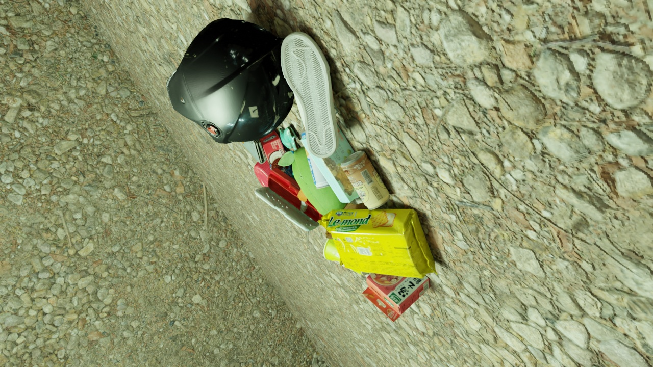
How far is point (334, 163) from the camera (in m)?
0.994
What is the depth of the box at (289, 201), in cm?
129.9
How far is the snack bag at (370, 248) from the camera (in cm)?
102.4
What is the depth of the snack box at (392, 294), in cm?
112.6
